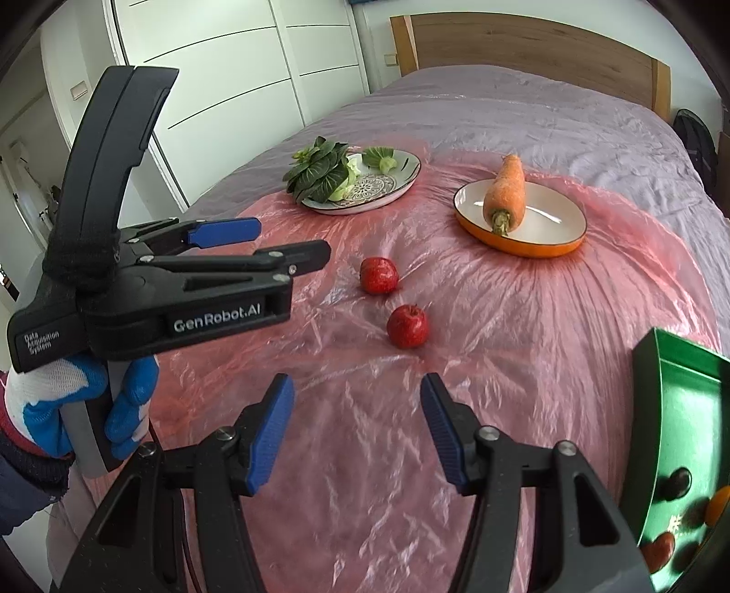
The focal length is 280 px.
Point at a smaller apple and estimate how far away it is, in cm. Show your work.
Position in the image: (406, 328)
Edge pixels: (404, 305), (410, 348)
Size in pixels = sqrt((410 - 404)**2 + (348 - 305)**2) = 43 px
Real size ~ 3.3 cm
Depth = focal length * real size / size in pixels = 280 * 3.3 / 43 = 21.5 cm
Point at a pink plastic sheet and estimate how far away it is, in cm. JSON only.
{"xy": [530, 342], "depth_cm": 18.2}
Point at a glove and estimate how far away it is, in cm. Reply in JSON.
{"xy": [127, 421], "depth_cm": 9.8}
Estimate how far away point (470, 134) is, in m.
0.468
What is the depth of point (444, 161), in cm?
38.9
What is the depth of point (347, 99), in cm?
130.9
